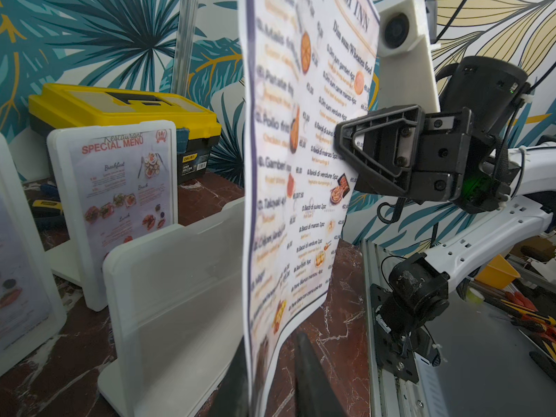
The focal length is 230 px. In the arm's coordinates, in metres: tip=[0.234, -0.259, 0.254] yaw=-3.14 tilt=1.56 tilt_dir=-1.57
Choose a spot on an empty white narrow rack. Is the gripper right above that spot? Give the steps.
Empty white narrow rack: at (174, 281)
Going straight down, the gripper lands at: (272, 342)
Error right in the image ≈ -0.059 m
Error up in the image ≈ 0.076 m
Image right, in the arm's axes = (cos(yaw), sin(yaw)) = (cos(-3.14), sin(-3.14)) = (-1.000, -0.002)
Image up, in the arm's axes = (-sin(yaw), cos(yaw)) = (0.002, -1.000)
Move = error right * image right + error up * image up = -0.059 * (-1.000, -0.002) + 0.076 * (0.002, -1.000) = (0.059, -0.076) m
New position = tip + move = (0.234, -0.259) + (0.059, -0.076) = (0.293, -0.335) m
Length of the move = sqrt(0.059^2 + (-0.076)^2) = 0.096 m
Lined up (within 0.02 m)? 0.096 >= 0.02, so no
